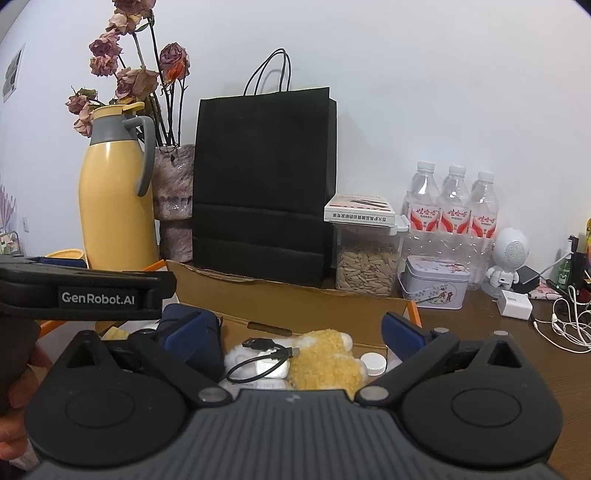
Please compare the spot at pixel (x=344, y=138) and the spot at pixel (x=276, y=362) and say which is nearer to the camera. the spot at pixel (x=276, y=362)
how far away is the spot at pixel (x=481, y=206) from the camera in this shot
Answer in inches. ~16.5 inches
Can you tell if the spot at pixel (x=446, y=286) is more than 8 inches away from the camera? yes
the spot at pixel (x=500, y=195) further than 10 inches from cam yes
